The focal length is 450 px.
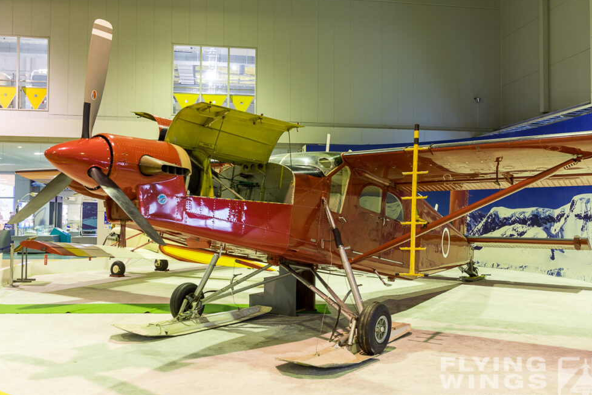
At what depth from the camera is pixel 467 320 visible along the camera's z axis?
23.3 ft

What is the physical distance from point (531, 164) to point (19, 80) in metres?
17.0

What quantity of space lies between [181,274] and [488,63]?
47.4 ft

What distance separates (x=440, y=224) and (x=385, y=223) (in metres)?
1.33

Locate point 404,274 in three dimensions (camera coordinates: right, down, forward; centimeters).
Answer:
(136, 97, 562)

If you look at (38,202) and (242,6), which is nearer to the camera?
(38,202)

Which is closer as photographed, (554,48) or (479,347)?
(479,347)

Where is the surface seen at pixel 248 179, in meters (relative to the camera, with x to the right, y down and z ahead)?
(-0.64, -0.24, 6.02)

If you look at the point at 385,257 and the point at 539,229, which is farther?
the point at 539,229

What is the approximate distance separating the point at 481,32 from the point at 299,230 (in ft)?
54.1

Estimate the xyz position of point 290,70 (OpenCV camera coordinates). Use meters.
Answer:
(-0.21, -4.85, 17.08)

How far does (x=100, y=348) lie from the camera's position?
17.7ft

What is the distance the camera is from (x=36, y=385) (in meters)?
4.07

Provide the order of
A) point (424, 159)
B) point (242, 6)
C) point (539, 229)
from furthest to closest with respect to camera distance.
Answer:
point (242, 6) → point (539, 229) → point (424, 159)

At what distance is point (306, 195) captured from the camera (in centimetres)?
539

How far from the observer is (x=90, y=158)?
13.0 feet

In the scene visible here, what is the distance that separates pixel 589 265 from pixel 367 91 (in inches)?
377

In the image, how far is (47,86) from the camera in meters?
16.2

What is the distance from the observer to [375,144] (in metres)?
17.3

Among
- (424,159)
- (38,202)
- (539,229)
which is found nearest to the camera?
(38,202)

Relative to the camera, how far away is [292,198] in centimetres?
525

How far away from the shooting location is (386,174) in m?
6.56

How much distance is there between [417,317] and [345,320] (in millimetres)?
1233
